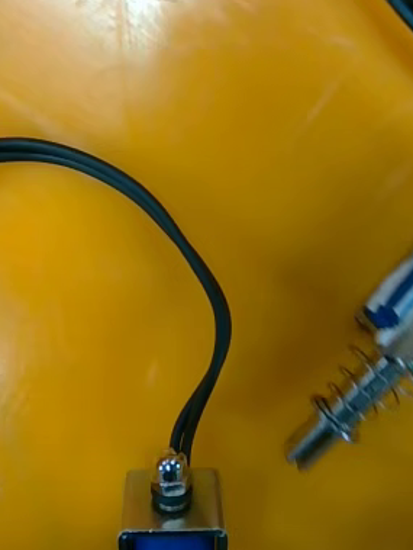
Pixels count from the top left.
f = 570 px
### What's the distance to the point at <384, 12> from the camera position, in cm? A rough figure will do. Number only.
8

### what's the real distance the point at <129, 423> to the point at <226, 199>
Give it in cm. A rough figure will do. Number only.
4

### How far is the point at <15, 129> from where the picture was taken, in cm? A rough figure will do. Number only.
8

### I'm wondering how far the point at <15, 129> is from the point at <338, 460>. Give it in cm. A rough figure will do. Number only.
8

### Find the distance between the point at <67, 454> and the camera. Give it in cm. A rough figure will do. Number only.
10

